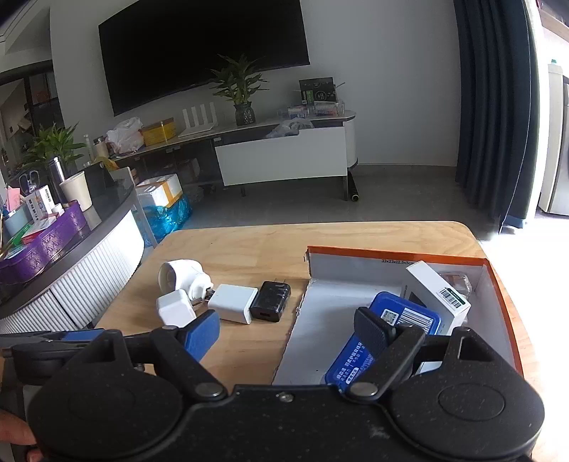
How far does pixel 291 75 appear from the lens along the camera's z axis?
1.240m

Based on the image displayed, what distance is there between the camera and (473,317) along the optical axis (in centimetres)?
23.6

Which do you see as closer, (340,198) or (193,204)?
(340,198)

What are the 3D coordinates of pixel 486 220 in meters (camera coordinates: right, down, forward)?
(0.957, -0.140, 1.004)

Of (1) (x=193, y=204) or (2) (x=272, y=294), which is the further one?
(1) (x=193, y=204)

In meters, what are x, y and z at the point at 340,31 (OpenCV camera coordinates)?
(0.289, -1.168, 1.037)

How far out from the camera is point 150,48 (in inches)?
43.66

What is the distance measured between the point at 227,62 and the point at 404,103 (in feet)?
3.292

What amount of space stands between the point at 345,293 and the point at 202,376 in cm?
26.3

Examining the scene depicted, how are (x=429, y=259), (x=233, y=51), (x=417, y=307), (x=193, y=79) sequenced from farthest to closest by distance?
(x=193, y=79), (x=233, y=51), (x=429, y=259), (x=417, y=307)

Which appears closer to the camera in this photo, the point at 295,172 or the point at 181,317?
the point at 181,317

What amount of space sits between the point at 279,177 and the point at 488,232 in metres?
1.000

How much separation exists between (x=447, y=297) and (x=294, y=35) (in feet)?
4.764

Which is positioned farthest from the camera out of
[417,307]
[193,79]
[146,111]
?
[146,111]

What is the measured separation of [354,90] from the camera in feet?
4.075

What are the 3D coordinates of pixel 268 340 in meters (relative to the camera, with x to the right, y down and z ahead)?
(-0.019, 0.097, 0.272)

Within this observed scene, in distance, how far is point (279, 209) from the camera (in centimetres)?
134.9

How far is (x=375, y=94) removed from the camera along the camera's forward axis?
48.61 inches

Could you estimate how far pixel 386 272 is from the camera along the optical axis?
297mm

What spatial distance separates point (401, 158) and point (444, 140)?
30.9cm

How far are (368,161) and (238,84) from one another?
87.6cm

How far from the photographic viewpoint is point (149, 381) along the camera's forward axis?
0.055 m

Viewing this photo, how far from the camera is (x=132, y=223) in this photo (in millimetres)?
727
